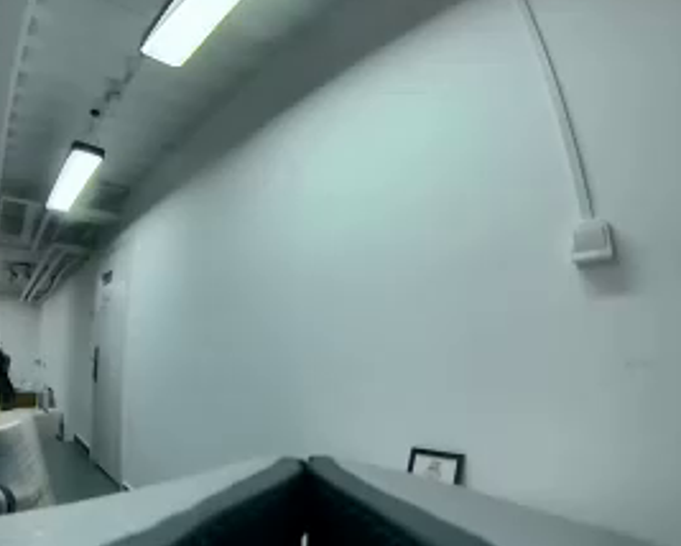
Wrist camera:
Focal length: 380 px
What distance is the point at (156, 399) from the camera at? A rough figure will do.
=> Roughly 218 centimeters from the viewpoint.
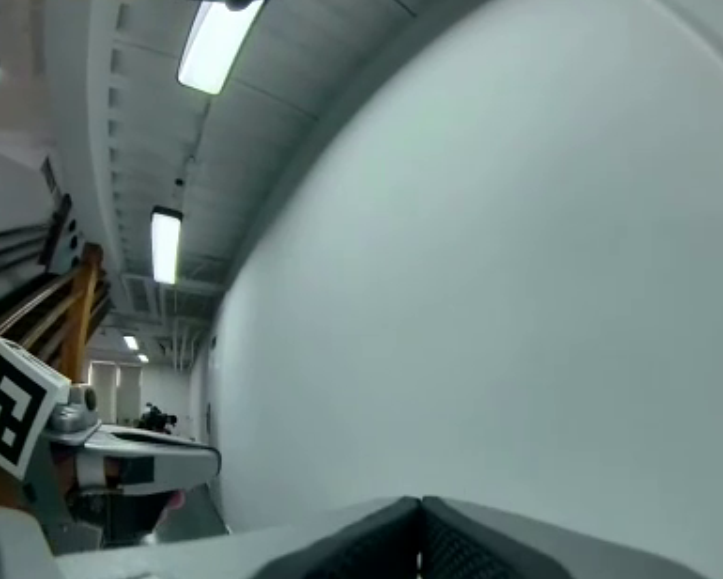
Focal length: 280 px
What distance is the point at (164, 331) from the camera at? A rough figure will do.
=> Roughly 448 centimeters from the viewpoint.
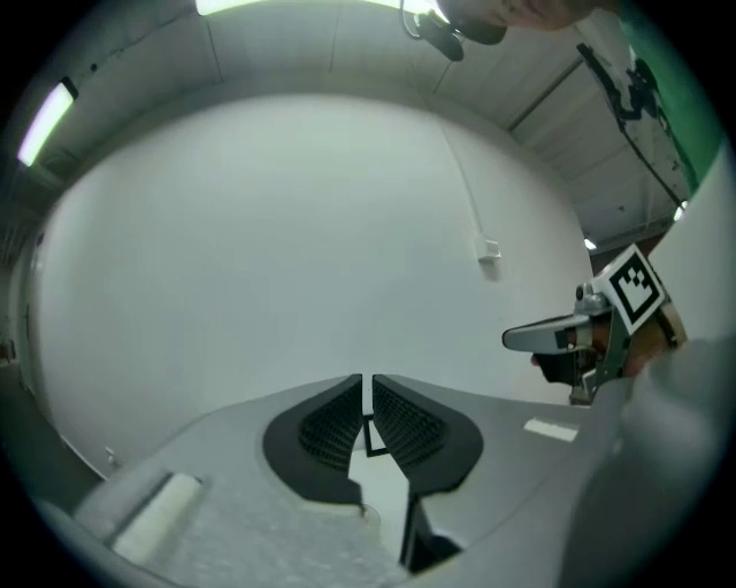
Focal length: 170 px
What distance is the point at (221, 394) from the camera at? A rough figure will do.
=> Roughly 34 centimeters from the viewpoint.
